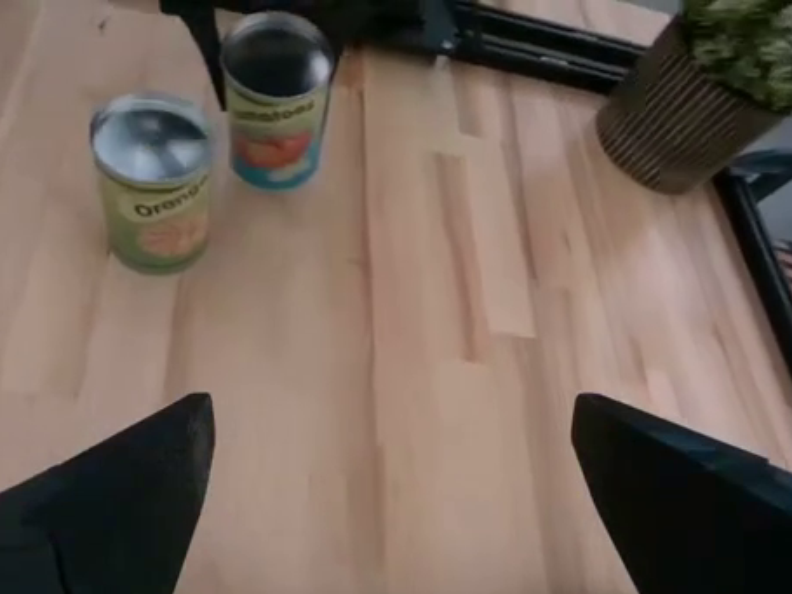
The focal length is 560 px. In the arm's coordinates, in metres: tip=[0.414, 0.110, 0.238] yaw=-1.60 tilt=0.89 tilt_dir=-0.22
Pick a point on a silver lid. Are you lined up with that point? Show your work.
Silver lid: pixel (150, 133)
Where the gripper would land if it went straight down: (264, 553)
Gap right in the image: about -0.091 m
Gap up in the image: about 0.202 m
Image right, in the arm's axes = (cos(yaw), sin(yaw)) = (cos(-1.60), sin(-1.60)) = (-0.029, -1.000)
Image up, in the arm's axes = (-sin(yaw), cos(yaw)) = (1.000, -0.029)
Move = gap right * image right + gap up * image up = -0.091 * (-0.029, -1.000) + 0.202 * (1.000, -0.029) = (0.205, 0.085) m
Goal = tip + move = (0.414, 0.110) + (0.205, 0.085) = (0.619, 0.195) m
Length of the move = sqrt(0.205^2 + 0.085^2) = 0.222 m
Lined up (within 0.02 m)? 0.222 >= 0.02, so no
